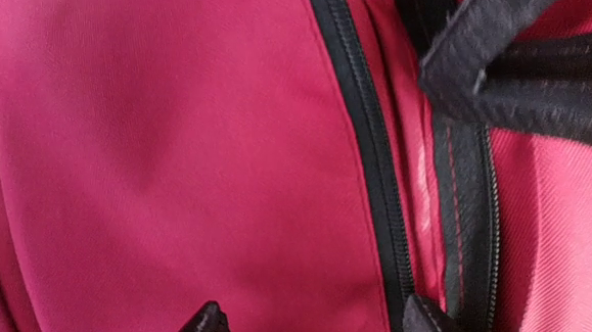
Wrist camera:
After mirroring the image left-to-right, would the black strap located at (544, 48) sit to the right or left of the black zipper located at (350, 89)?
(A) left (B) right
Answer: (A)
From the camera's view, does the black strap located at (544, 48) add to the count of things on the gripper's right side?
(A) no (B) yes
Answer: (B)
